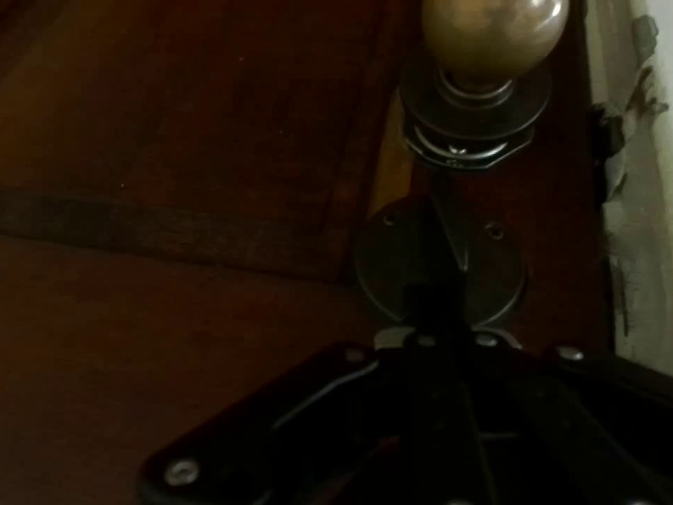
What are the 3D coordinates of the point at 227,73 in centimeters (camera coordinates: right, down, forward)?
(-6.4, -10.5, 30.3)

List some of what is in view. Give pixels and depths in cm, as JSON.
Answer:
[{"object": "round dark lock plate", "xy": [376, 270], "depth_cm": 19.3}]

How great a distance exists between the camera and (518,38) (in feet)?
0.603

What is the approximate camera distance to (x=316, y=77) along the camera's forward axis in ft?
0.972

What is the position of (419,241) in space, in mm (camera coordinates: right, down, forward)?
(31, -4, 195)

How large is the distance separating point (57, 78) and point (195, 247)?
0.527ft

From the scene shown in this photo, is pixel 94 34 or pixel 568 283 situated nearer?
pixel 568 283

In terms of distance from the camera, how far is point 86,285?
0.677 feet

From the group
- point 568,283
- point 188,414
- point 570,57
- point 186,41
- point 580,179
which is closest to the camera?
point 188,414

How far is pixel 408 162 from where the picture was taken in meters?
0.232

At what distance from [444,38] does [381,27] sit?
0.462 feet

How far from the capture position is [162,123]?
0.281m

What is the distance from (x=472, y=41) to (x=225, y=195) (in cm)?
13.0

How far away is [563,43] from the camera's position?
0.279m

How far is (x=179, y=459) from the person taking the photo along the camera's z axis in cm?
8.8

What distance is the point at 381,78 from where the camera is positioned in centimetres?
29.3

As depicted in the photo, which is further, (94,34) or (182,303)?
(94,34)

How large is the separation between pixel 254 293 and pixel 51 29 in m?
0.259
